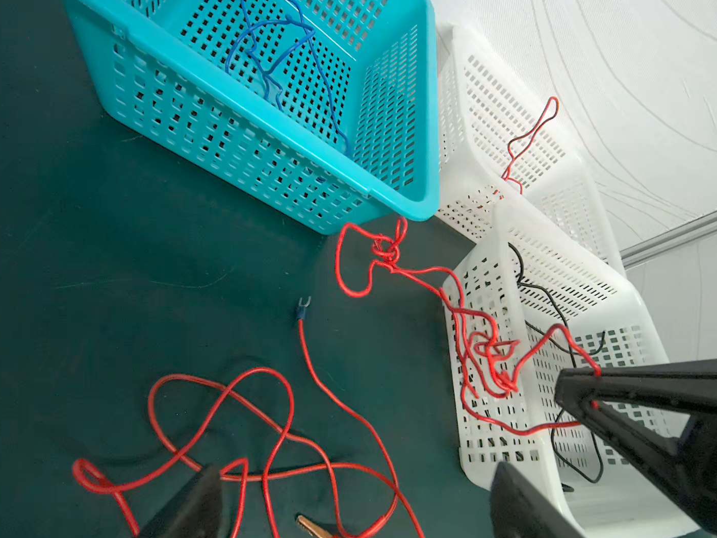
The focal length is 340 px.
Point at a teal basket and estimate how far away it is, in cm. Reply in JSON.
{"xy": [154, 43], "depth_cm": 15.9}
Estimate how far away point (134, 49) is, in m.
0.178
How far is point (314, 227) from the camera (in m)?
0.307
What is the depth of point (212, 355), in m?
0.227
